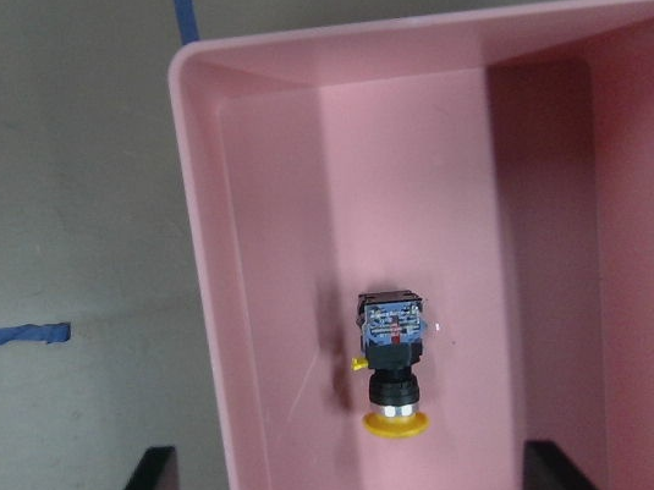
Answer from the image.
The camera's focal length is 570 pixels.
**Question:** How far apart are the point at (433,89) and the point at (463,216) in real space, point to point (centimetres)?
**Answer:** Looks like 7.6 centimetres.

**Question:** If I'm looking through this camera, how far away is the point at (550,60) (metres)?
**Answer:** The point at (550,60) sits about 0.335 metres away.

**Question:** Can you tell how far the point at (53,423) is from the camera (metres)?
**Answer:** Somewhere near 0.333 metres.

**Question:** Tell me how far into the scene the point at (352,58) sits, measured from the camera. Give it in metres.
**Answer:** 0.268 metres.

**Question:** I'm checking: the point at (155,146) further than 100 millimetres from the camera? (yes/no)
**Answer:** yes

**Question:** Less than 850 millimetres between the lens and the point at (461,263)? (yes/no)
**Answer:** yes

